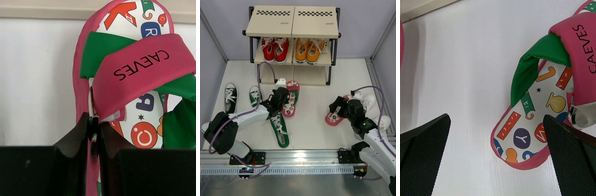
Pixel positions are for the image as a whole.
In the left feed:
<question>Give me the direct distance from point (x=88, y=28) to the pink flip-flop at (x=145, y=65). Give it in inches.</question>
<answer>3.0 inches</answer>
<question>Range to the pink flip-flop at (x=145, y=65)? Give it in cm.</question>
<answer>11.5 centimetres</answer>
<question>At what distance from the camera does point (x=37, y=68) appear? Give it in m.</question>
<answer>0.253 metres</answer>
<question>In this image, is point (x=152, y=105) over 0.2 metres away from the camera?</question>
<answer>no</answer>
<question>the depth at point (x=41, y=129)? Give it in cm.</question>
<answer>23.9 centimetres</answer>
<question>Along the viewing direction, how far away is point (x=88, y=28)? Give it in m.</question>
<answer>0.164 metres</answer>
